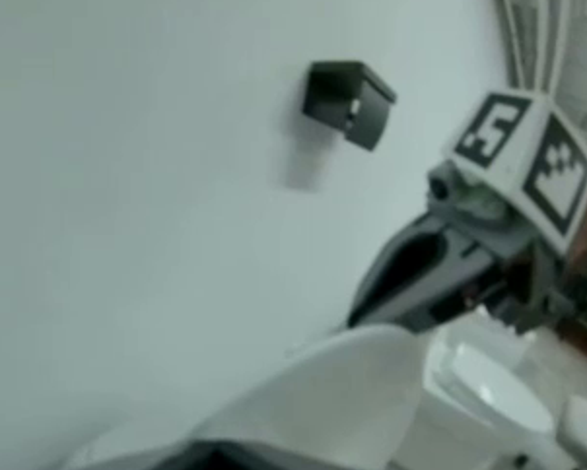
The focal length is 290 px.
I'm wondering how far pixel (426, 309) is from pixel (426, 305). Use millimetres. 4mm.
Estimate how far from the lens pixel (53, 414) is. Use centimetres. 30.2cm.
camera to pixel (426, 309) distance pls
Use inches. 7.2in.
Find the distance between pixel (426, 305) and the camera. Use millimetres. 181mm.
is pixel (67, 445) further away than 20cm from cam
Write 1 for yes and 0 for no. 1
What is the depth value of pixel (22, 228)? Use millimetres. 236mm.
